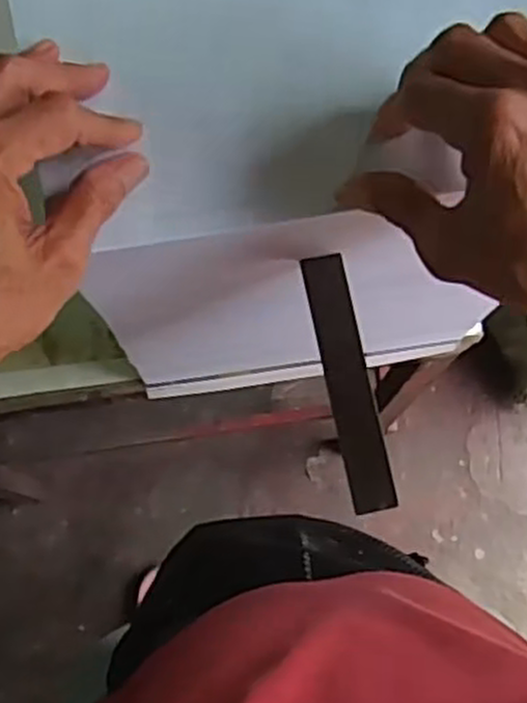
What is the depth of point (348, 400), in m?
0.42
